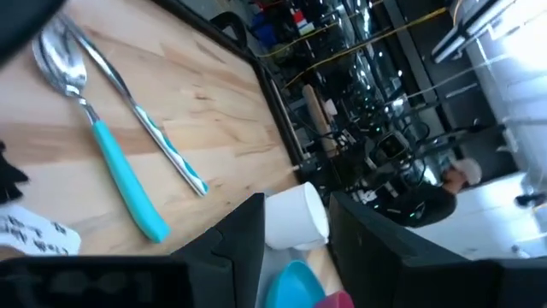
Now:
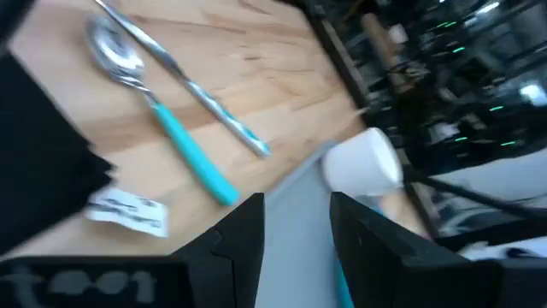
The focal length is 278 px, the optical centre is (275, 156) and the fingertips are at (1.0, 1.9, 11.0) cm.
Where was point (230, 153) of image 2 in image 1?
[166, 186]
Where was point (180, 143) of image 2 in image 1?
[114, 165]
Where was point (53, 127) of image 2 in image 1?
out of view
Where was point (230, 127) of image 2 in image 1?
[171, 160]
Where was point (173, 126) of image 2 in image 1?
[108, 145]
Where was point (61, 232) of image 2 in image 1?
out of view
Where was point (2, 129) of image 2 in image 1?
out of view
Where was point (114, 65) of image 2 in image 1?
[58, 70]
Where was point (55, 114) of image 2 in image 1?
out of view
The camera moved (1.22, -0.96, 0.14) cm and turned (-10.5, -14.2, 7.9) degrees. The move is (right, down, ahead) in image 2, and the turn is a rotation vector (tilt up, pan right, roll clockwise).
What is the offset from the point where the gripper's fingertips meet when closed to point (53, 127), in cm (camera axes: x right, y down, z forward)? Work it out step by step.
Same point in image 1: out of view, so can't triangulate
Estimated depth ≈ 17.8 cm
Right of the camera ≈ -14.5 cm
Down from the camera ≈ -1.9 cm
Offset = (right, down, depth) − fingertips = (-14.5, -1.9, 17.8) − (1.0, 1.9, 11.0) = (-15.5, -3.8, 6.8) cm
Between the fingers? no
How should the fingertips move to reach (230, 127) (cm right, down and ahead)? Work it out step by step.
Same point in image 1: (171, 160)
Lens distortion: small, but the parallax is too slight for a reliable depth
Estimated depth ≈ 31.3 cm
Right of the camera = (x − centre x) × depth ÷ focal length = (230 − 275) × 31.3 ÷ 278 = -5.1 cm
Down from the camera = (y − centre y) × depth ÷ focal length = (127 − 156) × 31.3 ÷ 278 = -3.3 cm
Offset = (right, down, depth) − fingertips = (-5.1, -3.3, 31.3) − (1.0, 1.9, 11.0) = (-6.1, -5.2, 20.3) cm
Between the fingers? no
